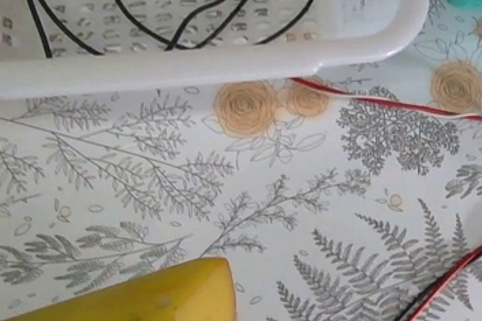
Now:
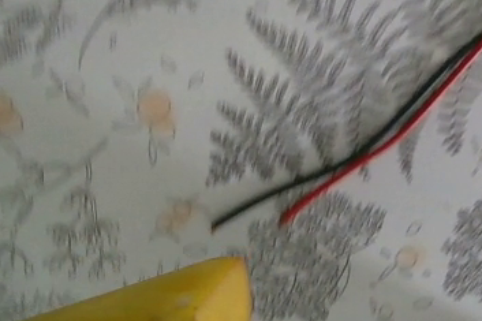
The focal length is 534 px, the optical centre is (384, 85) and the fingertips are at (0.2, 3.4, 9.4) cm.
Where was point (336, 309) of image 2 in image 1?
out of view
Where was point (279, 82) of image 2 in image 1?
[309, 304]
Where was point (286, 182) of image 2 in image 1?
out of view
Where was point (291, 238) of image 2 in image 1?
out of view
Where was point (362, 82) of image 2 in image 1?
[362, 307]
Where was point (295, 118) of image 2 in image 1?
out of view
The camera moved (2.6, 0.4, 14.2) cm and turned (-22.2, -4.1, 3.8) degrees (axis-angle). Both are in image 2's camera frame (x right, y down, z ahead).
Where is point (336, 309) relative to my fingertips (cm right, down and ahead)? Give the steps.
Match in image 1: out of view, so can't triangulate
Estimated depth: about 22.9 cm
Right of the camera = (x - centre x) * depth / focal length = (336 - 384) * 22.9 / 534 = -2.1 cm
Down from the camera = (y - centre y) * depth / focal length = (309 - 85) * 22.9 / 534 = 9.6 cm
Offset = (right, down, depth) - fingertips = (-2.1, 9.6, 22.9) - (0.2, 3.4, 9.4) = (-2.3, 6.2, 13.5) cm
Between the fingers? no
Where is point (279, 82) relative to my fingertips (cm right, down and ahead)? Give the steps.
Match in image 1: (309, 304)
Lens distortion: small
Without the rotation = (309, 304) rotated by (22.2, 4.1, -3.8) degrees = (359, 88)
Shift in x = 359 - 279 = 80 px
Pixels from centre = 359 - 384 = -25 px
Depth = (focal length * move right - pixels from centre * move ahead) / shift = (534 * 2.6 - (-25) * 14.2) / 80 = (1388.4 - (-355)) / 80 = 1743.4 / 80 = 21.8 cm
Right of the camera = (x - centre x) * depth / focal length = (279 - 384) * 21.8 / 534 = -4.3 cm
Down from the camera = (y - centre y) * depth / focal length = (82 - 85) * 21.8 / 534 = -0.1 cm
Offset = (right, down, depth) - fingertips = (-4.3, -0.1, 21.8) - (0.2, 3.4, 9.4) = (-4.5, -3.5, 12.4) cm
Between the fingers? no
